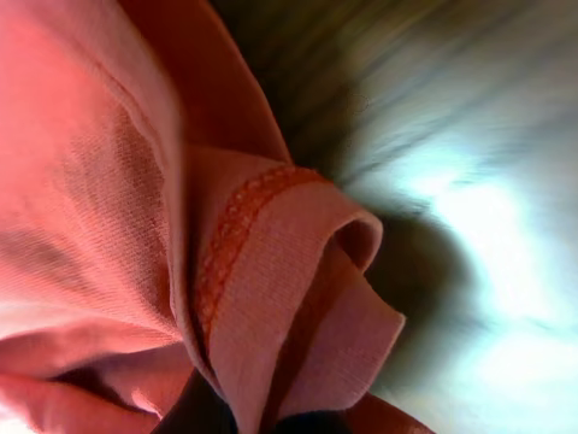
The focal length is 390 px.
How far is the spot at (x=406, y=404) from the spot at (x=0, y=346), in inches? About 6.1 in.
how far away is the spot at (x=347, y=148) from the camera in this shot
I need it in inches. About 3.3 in.
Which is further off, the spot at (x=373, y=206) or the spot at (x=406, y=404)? The spot at (x=406, y=404).
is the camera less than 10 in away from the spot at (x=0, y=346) Yes.
